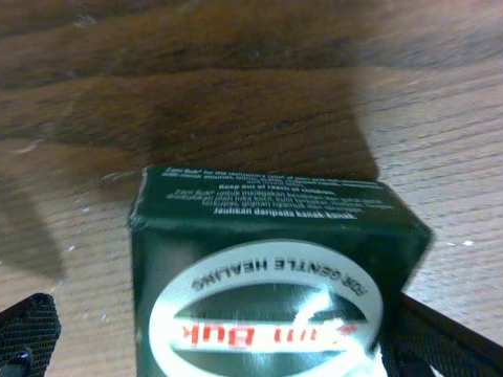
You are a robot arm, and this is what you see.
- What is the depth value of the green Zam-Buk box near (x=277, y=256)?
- Approximately 0.069 m.
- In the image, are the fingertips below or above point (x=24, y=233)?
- The fingertips appear below point (x=24, y=233) in the image.
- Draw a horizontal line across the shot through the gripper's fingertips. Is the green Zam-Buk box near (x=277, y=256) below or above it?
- In the shot, the green Zam-Buk box near (x=277, y=256) is above the gripper's fingertips.
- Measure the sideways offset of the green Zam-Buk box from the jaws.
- Maybe 0.015 m to the right.
